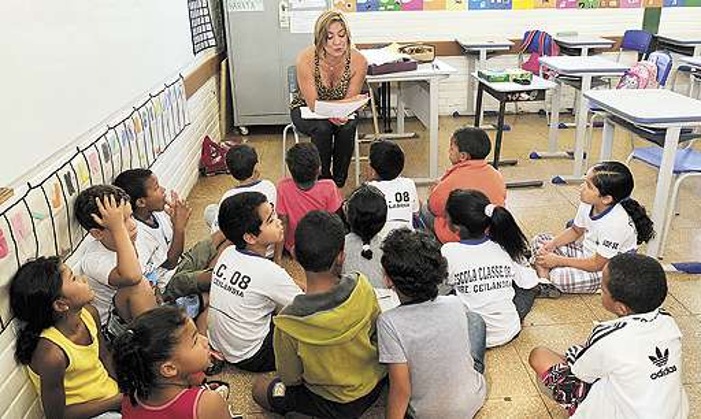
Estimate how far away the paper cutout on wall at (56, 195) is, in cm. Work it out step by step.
Endpoints: (56, 182), (57, 209)
True span ≈ 8.8 cm
Span in pixels = √((57 - 56)² + (209 - 182)²) = 27 px
Focal length ≈ 580 px
Distance = focal length × true span / span in pixels = 580 × 8.8 / 27 = 189.0 cm
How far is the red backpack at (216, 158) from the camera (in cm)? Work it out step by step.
Endpoints: (206, 135), (206, 176)
True span ≈ 31.1 cm
Span in pixels = 176 - 135 = 41 px
Distance = focal length × true span / span in pixels = 580 × 31.1 / 41 = 440.0 cm
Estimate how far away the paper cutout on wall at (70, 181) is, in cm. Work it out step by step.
Endpoints: (66, 172), (72, 194)
True span ≈ 7.9 cm
Span in pixels = √((72 - 66)² + (194 - 172)²) = 23 px
Distance = focal length × true span / span in pixels = 580 × 7.9 / 23 = 199.2 cm
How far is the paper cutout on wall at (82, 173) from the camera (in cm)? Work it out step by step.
Endpoints: (77, 155), (86, 187)
True span ≈ 12.0 cm
Span in pixels = √((86 - 77)² + (187 - 155)²) = 33 px
Distance = focal length × true span / span in pixels = 580 × 12.0 / 33 = 210.9 cm
